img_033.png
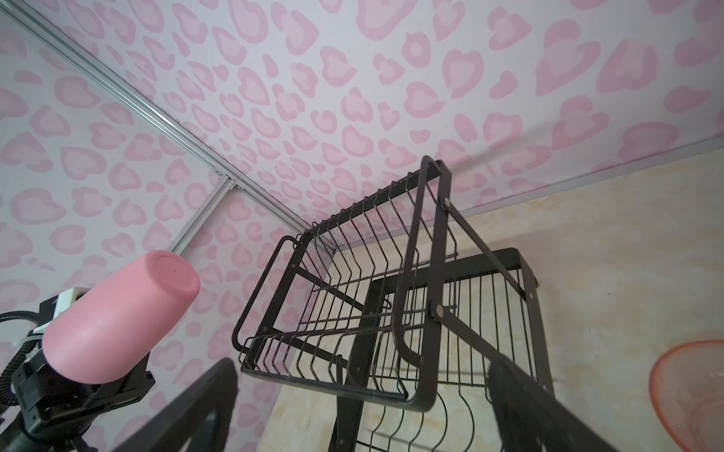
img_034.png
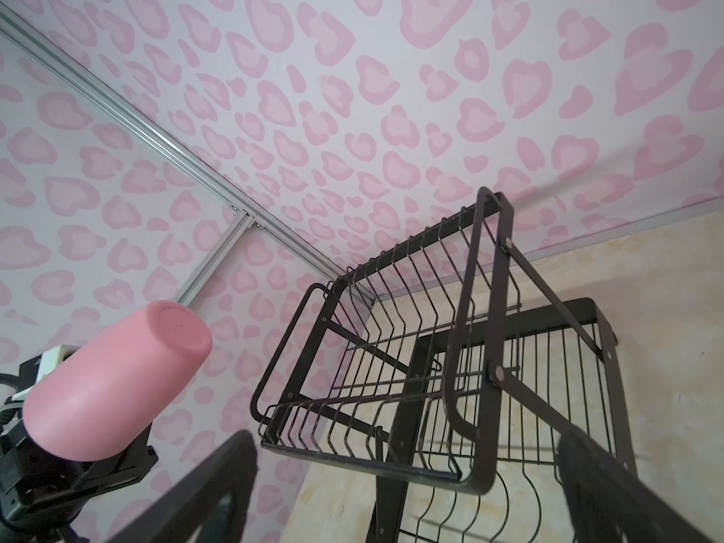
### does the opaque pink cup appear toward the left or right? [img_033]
Left

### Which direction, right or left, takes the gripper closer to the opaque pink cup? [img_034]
Left

